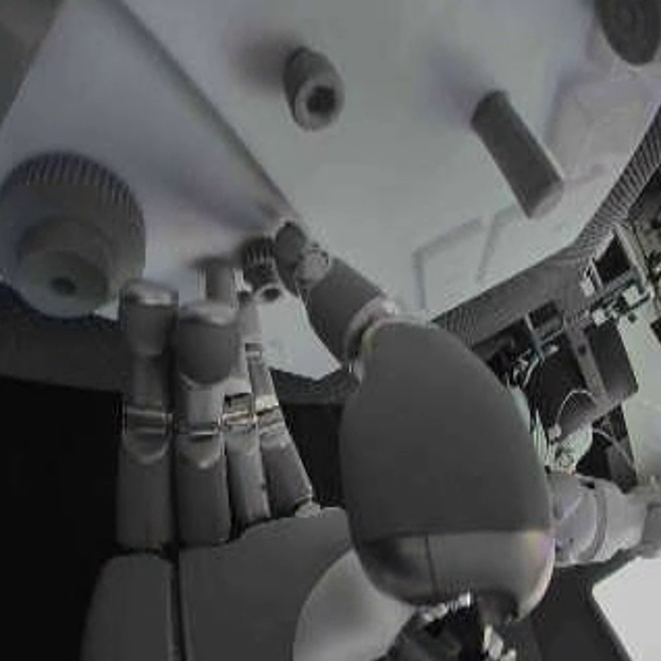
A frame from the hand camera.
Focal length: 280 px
Range to the surface at (545, 163)? A rough figure will do. Tell me briefly.
The surface at (545, 163) sits about 7 cm away.
camera to the surface at (84, 339) distance pls
A rough figure will do. Tell me briefly.
About 13 cm.
Camera distance of the surface at (281, 123)? A rough figure will do. Tell me briefly.
That's 7 cm.
What distance separates the surface at (121, 169) from the camera? A rough figure will do. Tell me briefly.
The surface at (121, 169) sits about 7 cm away.
